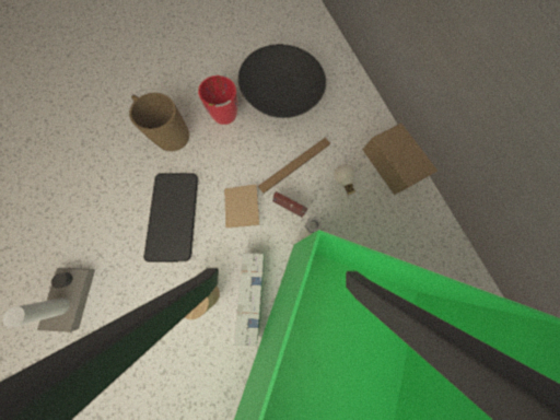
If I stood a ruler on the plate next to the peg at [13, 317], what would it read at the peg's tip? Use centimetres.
5.8
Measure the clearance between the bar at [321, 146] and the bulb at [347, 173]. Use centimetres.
4.8
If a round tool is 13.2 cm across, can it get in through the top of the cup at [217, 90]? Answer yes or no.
No.
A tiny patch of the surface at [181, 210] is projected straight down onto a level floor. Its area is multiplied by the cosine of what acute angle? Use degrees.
0
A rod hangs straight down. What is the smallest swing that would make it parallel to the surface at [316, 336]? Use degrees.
90
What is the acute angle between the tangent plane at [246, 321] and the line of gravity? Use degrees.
90
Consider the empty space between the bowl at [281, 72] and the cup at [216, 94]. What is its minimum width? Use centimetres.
0.9
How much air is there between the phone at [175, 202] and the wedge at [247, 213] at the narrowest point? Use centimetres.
4.8
